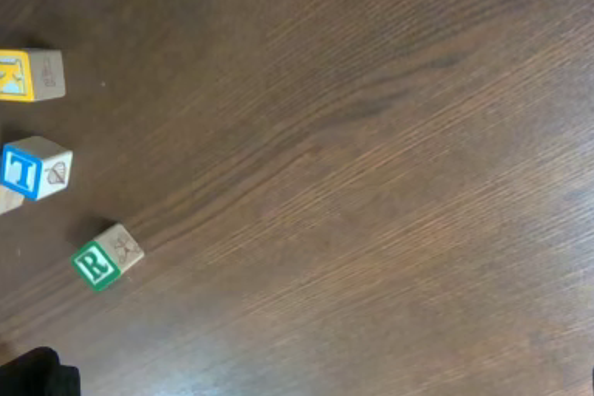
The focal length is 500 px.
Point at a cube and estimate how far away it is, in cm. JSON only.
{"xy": [107, 257], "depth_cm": 33.7}
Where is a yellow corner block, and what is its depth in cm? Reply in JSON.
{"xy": [8, 61], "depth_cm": 30.5}
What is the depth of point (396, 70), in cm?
28.6
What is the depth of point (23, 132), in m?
0.35
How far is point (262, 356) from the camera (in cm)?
37.0
